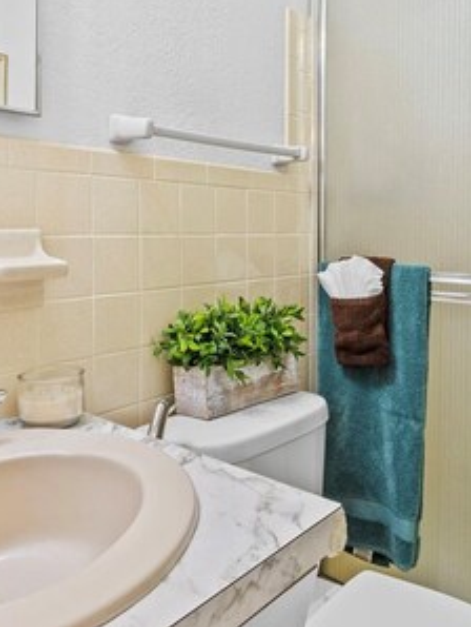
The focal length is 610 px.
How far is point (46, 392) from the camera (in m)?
0.914
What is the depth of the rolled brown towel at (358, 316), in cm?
130.4
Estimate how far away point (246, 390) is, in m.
1.117
